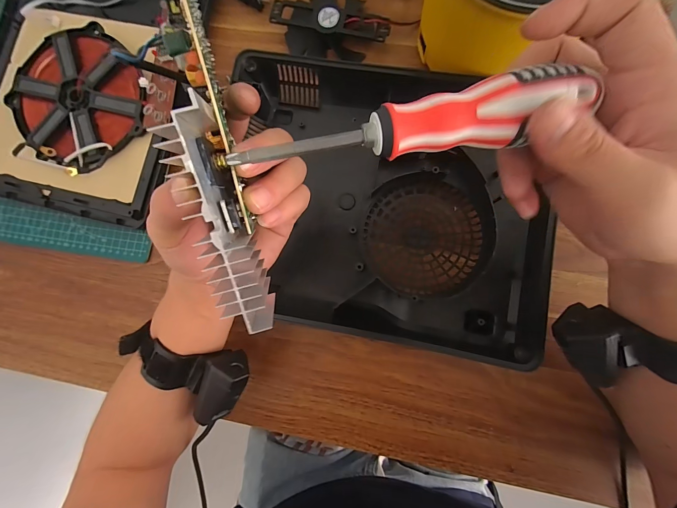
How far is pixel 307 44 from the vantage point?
365mm

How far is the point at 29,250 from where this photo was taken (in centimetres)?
37.4

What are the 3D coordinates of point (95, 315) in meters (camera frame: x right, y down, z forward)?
(-0.293, 0.074, 0.360)

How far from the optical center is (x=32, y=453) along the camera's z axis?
615 millimetres

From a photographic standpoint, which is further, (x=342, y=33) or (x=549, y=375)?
(x=342, y=33)

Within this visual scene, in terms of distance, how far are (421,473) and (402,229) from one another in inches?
12.78

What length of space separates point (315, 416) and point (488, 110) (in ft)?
1.049

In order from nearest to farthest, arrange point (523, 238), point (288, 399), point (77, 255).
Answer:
point (523, 238) < point (288, 399) < point (77, 255)

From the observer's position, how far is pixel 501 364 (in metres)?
0.270

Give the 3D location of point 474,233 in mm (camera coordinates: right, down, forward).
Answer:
(146, -22, 320)

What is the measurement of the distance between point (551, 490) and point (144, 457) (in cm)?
39.1

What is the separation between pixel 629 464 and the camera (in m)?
0.285

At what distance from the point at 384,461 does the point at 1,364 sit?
493mm

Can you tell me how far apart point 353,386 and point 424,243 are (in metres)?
0.174

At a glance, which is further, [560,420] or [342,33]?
[342,33]

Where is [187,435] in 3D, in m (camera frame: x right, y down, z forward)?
(-0.150, 0.180, 0.298)

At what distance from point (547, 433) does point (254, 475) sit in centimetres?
36.5

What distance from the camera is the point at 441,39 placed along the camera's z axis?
1.036ft

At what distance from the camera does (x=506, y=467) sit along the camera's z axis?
303mm

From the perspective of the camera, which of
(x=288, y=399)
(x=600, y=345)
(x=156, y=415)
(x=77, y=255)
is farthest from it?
(x=77, y=255)

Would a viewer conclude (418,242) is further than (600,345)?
Yes

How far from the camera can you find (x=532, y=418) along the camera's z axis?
309 millimetres

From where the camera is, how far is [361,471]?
0.392m
